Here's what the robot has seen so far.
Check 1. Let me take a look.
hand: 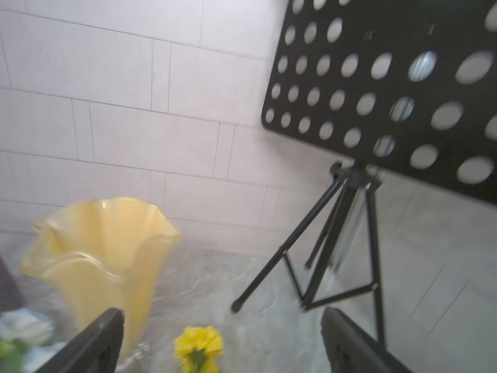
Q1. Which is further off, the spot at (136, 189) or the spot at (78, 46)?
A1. the spot at (136, 189)

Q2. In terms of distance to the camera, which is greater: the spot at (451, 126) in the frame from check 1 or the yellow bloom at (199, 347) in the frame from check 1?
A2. the yellow bloom at (199, 347) in the frame from check 1

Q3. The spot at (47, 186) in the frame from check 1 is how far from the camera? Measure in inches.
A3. 18.3 in

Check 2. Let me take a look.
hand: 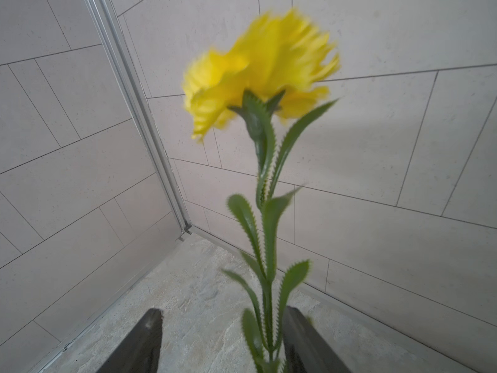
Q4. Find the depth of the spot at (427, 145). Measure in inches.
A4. 8.3 in

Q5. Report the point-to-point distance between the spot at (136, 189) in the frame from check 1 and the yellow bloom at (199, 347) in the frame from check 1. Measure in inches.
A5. 14.4 in

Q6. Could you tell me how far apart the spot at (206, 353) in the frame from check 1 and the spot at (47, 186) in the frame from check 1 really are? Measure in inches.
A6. 20.6 in

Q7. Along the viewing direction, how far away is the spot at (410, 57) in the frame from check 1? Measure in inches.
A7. 10.9 in

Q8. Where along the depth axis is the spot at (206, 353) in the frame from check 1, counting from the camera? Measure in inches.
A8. 12.4 in

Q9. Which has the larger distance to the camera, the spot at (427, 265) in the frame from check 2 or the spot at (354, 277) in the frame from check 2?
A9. the spot at (354, 277) in the frame from check 2

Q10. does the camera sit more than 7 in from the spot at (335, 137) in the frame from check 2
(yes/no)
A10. yes

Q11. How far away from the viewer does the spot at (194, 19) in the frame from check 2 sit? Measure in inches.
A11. 10.8 in

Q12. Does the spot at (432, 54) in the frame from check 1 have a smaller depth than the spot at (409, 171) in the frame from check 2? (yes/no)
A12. no

